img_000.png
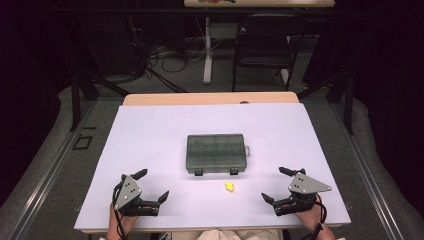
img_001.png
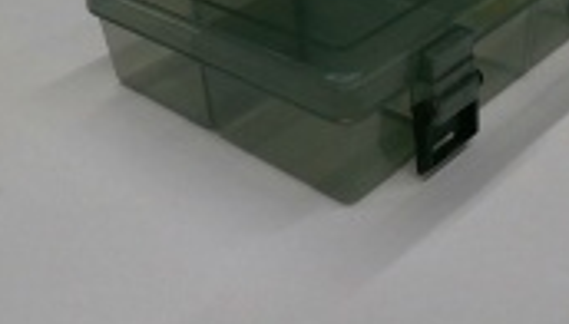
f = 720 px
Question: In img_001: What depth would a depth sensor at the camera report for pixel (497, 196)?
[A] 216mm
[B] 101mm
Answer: A

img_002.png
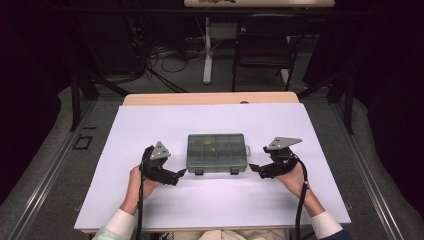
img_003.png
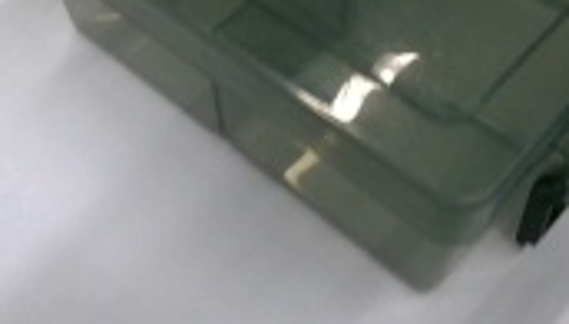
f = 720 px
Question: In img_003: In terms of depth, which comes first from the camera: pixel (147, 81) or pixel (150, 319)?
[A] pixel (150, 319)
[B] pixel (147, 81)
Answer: A

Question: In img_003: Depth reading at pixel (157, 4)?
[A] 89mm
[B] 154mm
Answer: B

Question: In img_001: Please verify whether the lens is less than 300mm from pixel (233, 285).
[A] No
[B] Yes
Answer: B

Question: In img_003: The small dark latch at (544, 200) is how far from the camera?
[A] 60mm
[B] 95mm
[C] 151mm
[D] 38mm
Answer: C

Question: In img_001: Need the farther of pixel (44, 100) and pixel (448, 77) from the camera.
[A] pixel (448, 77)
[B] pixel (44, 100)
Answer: B

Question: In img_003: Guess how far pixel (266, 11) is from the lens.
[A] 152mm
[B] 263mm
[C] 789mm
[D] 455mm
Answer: A

